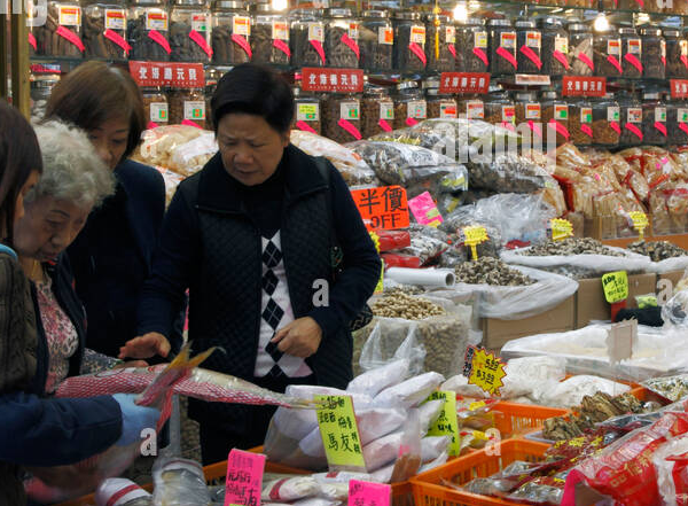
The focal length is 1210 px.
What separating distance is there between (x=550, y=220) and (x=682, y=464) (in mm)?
4071

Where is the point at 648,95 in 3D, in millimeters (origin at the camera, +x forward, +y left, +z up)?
(8624, -2219, 1147)

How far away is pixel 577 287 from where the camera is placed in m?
4.89

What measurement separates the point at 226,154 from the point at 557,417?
0.96 meters

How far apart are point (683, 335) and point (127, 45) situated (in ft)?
10.5

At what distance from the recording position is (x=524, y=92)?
794 centimetres

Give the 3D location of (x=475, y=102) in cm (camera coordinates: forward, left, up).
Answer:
(755, -82, 94)

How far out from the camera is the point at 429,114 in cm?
738

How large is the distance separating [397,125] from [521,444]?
15.6 ft

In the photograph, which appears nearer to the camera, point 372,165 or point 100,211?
point 100,211

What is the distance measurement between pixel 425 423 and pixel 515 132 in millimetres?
4653

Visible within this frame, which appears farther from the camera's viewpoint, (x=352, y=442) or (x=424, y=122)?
(x=424, y=122)

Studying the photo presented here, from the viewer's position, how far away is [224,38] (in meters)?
6.36

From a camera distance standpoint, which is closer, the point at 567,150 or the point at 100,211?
the point at 100,211

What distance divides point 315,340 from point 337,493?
53 cm

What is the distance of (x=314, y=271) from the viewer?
284cm

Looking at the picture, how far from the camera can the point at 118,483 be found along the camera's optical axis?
2176 millimetres

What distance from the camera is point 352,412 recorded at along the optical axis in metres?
2.31

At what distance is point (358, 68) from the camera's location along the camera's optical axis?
272 inches

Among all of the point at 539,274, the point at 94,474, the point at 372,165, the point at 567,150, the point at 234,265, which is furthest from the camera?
the point at 567,150

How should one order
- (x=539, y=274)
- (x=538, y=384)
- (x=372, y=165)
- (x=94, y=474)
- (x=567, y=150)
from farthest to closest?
(x=567, y=150) > (x=372, y=165) > (x=539, y=274) > (x=538, y=384) > (x=94, y=474)

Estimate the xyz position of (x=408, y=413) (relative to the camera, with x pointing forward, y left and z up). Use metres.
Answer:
(2.45, -0.13, -0.32)

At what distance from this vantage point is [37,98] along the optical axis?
5.77 m
